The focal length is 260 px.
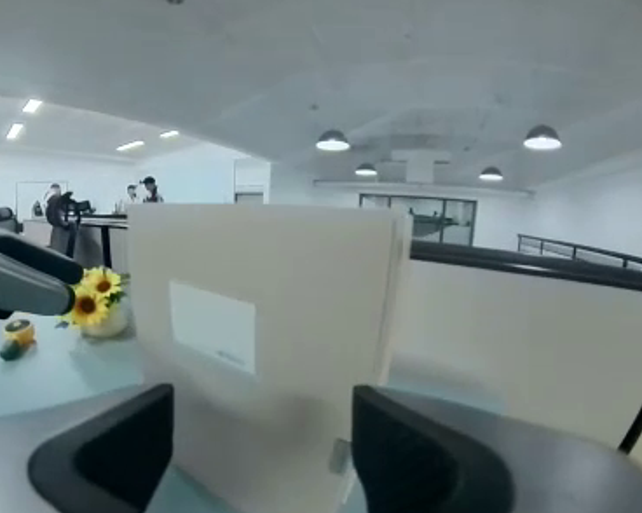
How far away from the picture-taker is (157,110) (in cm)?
263.9

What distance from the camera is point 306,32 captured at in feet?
9.334

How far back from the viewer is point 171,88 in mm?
2655

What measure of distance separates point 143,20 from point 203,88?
4.075 ft

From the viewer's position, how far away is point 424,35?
2.849m

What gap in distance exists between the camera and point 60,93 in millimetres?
1506

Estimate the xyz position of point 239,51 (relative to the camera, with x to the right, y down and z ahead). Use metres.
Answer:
(-1.024, -2.955, 3.046)

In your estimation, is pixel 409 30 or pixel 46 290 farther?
pixel 409 30

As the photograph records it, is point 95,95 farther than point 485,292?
Yes

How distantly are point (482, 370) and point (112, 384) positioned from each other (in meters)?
0.738

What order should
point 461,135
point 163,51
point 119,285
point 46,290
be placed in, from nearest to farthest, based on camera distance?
point 46,290 → point 119,285 → point 163,51 → point 461,135

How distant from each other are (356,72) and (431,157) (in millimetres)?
3004

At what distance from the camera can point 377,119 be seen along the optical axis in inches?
210.16

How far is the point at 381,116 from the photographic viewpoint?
5.169 metres

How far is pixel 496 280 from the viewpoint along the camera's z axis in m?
0.493

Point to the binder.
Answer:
(276, 355)

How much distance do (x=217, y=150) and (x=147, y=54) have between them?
3.627 m

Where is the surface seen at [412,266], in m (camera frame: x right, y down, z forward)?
(0.188, 0.020, 0.543)
